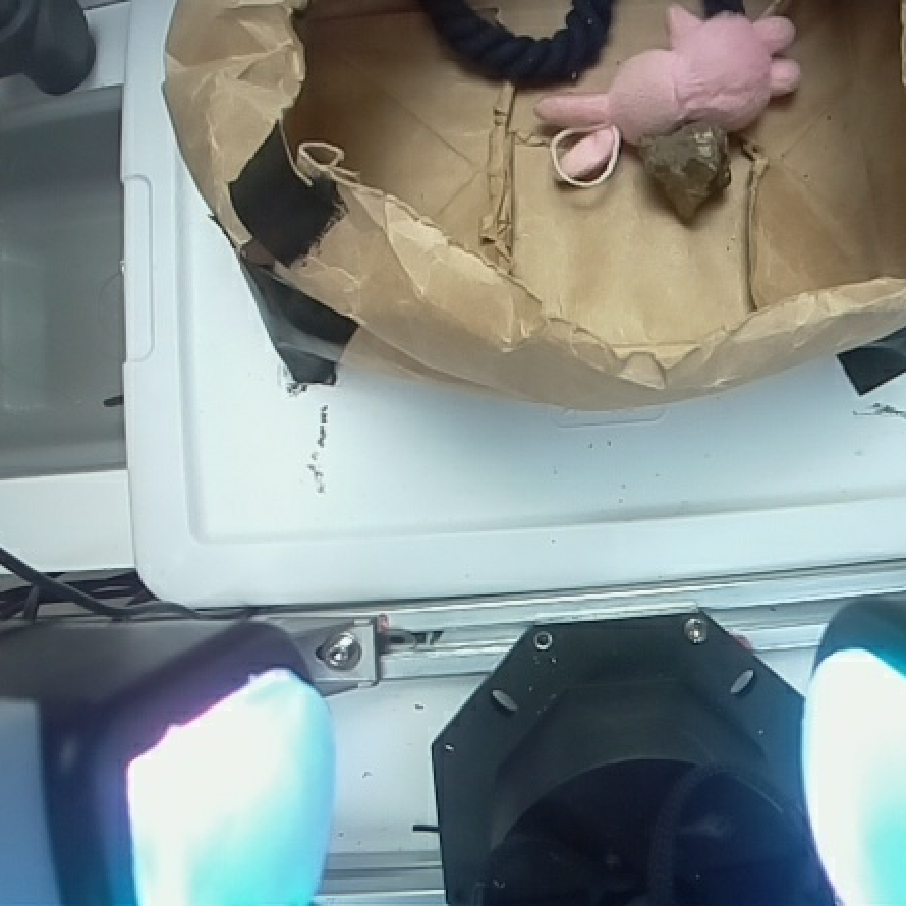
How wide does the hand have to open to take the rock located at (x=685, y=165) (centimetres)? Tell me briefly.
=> The rock located at (x=685, y=165) has a width of 3.0 centimetres.
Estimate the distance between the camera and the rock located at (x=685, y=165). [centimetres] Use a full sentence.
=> Measured from the camera, the rock located at (x=685, y=165) is 25.7 centimetres away.
